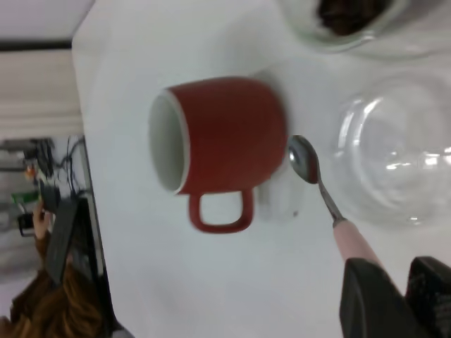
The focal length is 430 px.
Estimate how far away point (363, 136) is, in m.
0.275
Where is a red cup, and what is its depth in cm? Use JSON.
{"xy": [219, 144], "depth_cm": 29.9}
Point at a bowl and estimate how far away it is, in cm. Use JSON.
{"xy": [398, 151], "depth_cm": 25.4}
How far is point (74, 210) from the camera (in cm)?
134.7
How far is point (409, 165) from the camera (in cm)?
24.8
